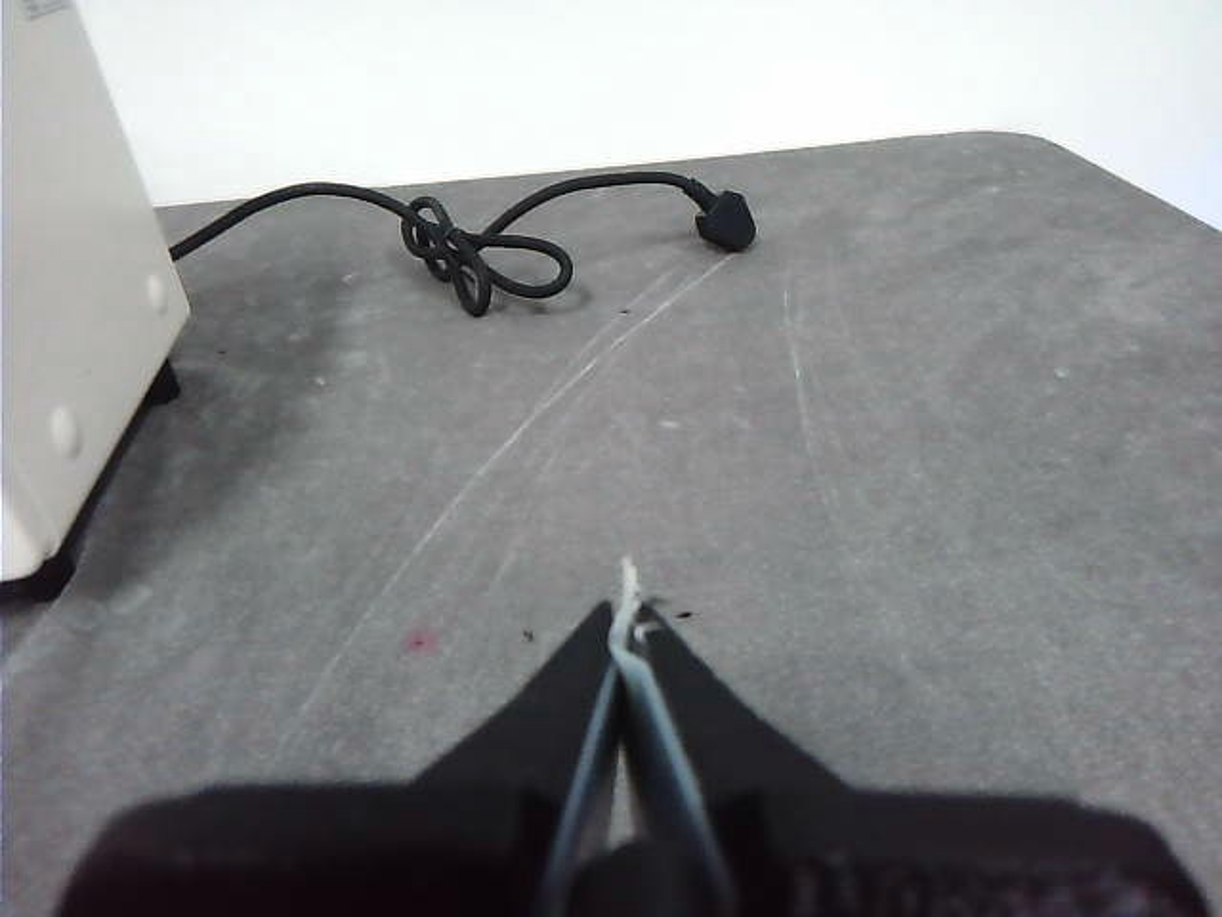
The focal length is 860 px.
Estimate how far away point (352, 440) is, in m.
0.383
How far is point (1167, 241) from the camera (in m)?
0.510
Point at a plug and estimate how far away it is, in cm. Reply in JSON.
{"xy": [724, 218], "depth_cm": 52.8}
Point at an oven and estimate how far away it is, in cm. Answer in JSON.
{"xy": [67, 287], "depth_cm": 31.5}
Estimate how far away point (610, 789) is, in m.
0.112
